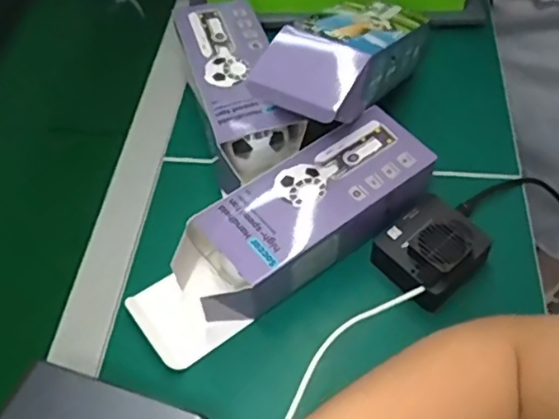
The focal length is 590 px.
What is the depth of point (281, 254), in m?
0.45
